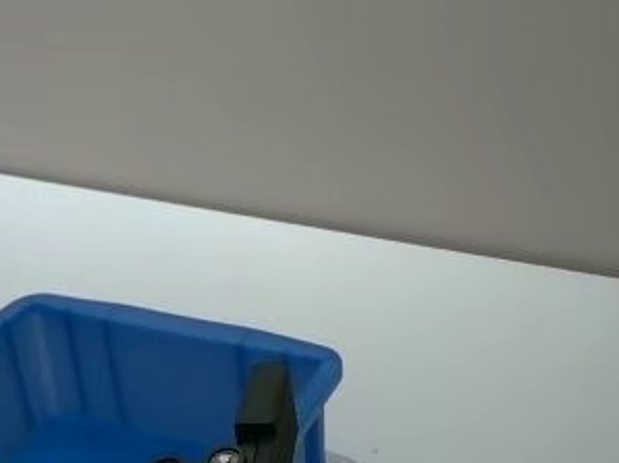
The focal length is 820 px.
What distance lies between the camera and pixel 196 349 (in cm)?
41.1

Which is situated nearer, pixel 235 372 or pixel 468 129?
pixel 235 372

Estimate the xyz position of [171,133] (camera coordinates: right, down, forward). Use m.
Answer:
(-0.109, -0.080, 0.681)

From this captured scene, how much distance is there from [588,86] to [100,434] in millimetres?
357

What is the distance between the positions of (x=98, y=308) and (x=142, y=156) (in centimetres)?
28.8

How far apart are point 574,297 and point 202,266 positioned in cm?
26.2

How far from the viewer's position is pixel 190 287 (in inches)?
22.88

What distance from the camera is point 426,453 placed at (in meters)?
0.424

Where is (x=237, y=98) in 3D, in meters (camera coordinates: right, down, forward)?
(-0.054, -0.103, 0.641)

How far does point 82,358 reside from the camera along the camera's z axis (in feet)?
1.459

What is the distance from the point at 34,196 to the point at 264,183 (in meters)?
0.199

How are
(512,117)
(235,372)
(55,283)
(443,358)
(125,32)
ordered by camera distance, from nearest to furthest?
1. (235,372)
2. (443,358)
3. (512,117)
4. (55,283)
5. (125,32)

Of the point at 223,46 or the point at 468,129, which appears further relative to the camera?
the point at 223,46

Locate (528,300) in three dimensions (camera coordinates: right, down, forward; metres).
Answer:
(0.147, 0.046, 0.541)

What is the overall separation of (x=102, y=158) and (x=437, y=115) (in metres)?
0.301

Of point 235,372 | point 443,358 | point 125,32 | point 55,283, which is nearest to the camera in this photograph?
point 235,372

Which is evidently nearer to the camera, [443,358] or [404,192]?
[443,358]

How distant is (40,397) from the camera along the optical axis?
1.499 ft

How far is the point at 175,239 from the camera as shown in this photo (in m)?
0.642

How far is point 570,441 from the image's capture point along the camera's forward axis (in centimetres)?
42.2

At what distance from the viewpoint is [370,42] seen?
0.574 meters

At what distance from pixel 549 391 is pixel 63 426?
0.261 metres

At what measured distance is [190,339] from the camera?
16.12 inches
